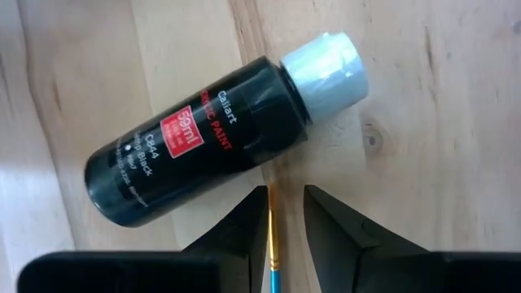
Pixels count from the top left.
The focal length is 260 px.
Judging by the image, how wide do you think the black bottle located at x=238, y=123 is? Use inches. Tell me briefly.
The real width of the black bottle located at x=238, y=123 is roughly 1.2 in.

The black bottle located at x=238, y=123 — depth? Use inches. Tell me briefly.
The camera sees the black bottle located at x=238, y=123 at a depth of 3.2 in.

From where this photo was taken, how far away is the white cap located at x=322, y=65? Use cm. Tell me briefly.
The camera is separated from the white cap located at x=322, y=65 by 8.2 cm.

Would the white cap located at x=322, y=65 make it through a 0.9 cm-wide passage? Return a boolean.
false

